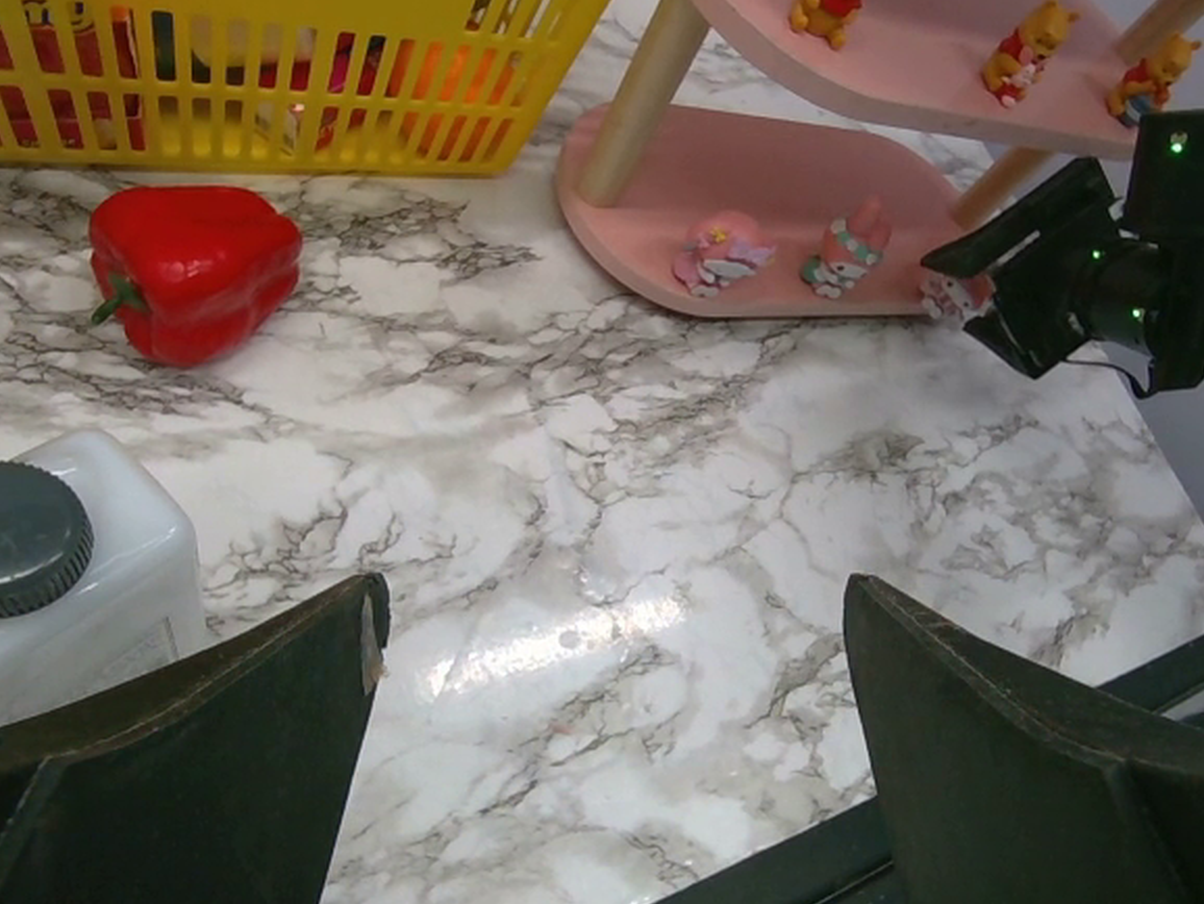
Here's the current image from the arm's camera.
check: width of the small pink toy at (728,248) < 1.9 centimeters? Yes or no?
no
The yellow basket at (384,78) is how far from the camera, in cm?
approximately 42.1 centimeters
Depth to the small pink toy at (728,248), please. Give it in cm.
approximately 48.6 centimeters
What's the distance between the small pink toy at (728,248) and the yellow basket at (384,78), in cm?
approximately 20.8 centimeters
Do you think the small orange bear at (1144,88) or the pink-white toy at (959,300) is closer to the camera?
the small orange bear
